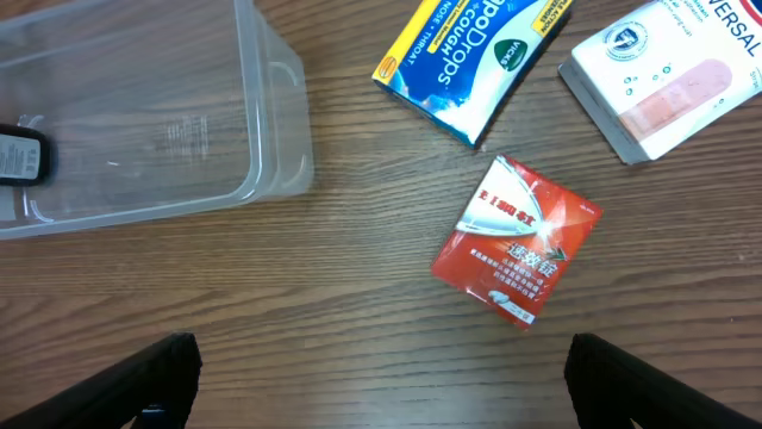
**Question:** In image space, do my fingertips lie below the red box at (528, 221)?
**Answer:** Yes.

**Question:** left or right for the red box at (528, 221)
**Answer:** Hmm, right.

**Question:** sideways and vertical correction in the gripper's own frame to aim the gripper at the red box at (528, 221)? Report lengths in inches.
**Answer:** You'd move 3.5 in to the right and 1.2 in down.

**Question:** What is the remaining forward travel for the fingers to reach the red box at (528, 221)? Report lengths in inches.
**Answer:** 5.5 in along the approach axis.

